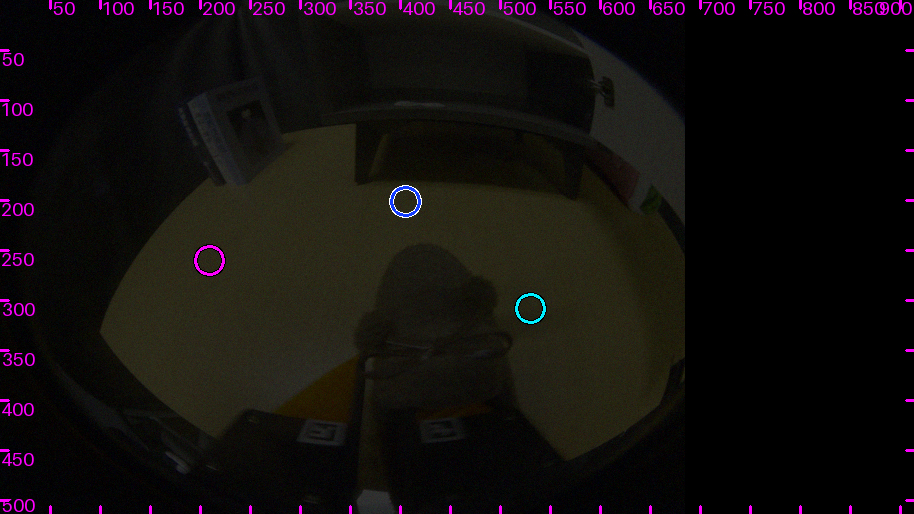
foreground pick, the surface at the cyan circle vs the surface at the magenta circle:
the surface at the cyan circle
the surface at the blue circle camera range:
11.4 inches
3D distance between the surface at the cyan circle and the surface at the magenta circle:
15.1 inches
